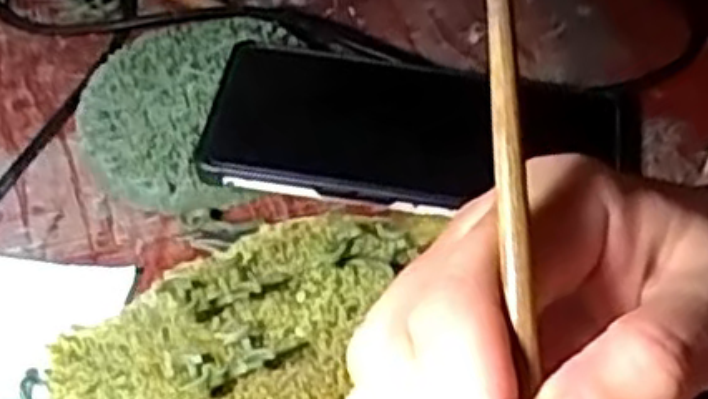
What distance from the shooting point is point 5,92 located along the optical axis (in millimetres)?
493

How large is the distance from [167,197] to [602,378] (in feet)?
0.850

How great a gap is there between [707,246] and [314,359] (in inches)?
5.24

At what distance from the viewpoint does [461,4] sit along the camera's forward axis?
502 millimetres

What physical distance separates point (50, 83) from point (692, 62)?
29.6 centimetres

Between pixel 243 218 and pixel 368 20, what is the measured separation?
137mm

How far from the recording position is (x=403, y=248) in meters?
0.348

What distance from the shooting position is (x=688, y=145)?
16.26 inches

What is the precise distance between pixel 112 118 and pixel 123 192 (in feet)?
0.111

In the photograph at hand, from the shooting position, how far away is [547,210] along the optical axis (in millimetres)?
215

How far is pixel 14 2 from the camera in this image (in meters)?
0.547

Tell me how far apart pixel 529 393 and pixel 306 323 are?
0.137 meters

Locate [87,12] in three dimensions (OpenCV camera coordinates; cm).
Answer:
(-13.2, -9.2, 52.6)

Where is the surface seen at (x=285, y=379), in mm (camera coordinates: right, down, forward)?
(-21, 55, 306)

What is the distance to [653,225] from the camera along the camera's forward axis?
22.4 centimetres

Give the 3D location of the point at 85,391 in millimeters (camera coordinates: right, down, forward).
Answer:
(-84, 60, 321)

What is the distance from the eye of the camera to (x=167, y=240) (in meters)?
0.411

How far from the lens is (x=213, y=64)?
0.450 meters
